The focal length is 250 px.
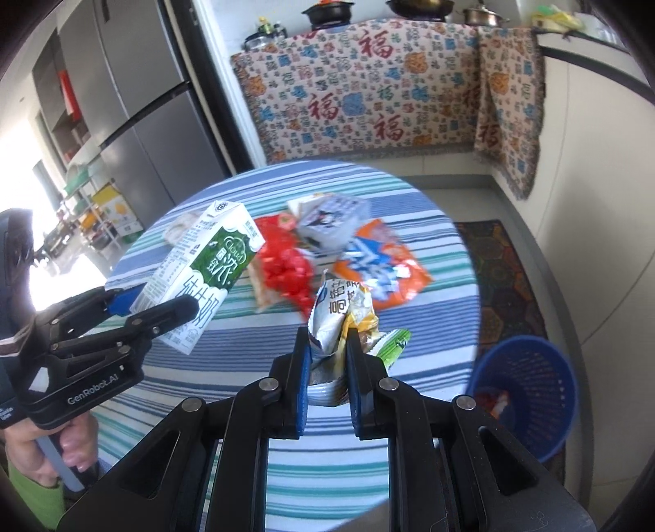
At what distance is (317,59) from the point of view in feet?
2.212

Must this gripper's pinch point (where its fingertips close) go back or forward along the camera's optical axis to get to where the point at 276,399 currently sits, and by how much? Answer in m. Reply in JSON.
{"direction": "back", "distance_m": 0.057}

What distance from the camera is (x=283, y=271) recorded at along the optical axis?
0.772ft

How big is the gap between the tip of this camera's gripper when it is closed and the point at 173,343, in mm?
106

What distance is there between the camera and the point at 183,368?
0.732 ft

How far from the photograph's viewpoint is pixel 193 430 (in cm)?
5.2

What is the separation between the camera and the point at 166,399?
199mm

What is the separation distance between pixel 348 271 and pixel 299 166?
1.215 ft

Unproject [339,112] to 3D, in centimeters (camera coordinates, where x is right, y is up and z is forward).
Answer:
(6.0, 61.2, 83.5)

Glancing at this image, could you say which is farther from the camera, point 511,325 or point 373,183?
point 511,325

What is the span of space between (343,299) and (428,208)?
25.3cm

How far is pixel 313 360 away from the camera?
0.114m

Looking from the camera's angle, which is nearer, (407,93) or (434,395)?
(434,395)

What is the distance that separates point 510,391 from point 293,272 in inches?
23.34

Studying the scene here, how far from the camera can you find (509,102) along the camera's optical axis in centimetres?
51.5

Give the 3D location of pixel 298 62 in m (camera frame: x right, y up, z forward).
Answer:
(-0.096, 0.764, 0.689)

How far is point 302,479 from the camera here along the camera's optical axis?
138 mm

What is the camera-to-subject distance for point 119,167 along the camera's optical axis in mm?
1009

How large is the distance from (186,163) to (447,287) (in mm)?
1229

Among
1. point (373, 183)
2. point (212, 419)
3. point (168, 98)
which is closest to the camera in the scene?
point (212, 419)

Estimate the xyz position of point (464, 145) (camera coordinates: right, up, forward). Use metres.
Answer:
(0.593, 0.526, 0.848)

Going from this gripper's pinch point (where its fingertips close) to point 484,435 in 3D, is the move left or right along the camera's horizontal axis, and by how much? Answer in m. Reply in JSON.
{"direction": "right", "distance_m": 0.046}

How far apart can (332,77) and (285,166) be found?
543mm

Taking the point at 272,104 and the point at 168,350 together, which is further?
the point at 272,104

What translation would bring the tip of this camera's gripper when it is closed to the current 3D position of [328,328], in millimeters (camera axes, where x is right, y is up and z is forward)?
(1, 8, -9)

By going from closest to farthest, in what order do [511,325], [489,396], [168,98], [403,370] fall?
1. [403,370]
2. [489,396]
3. [511,325]
4. [168,98]

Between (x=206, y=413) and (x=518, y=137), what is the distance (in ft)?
3.167
